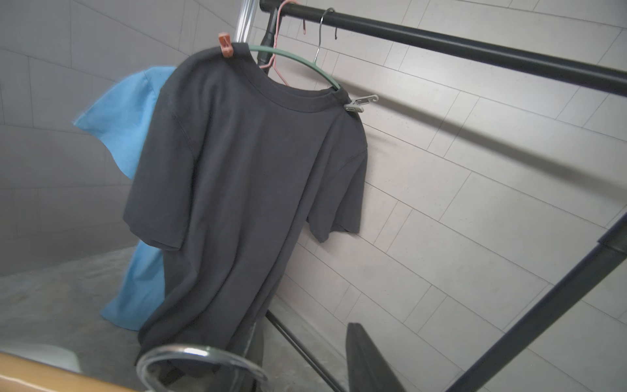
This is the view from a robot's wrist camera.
the dark t-shirt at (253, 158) along-axis offset from the jaw tips: 13.2 inches
end effector lateral offset to the dark t-shirt: 3.8 inches left
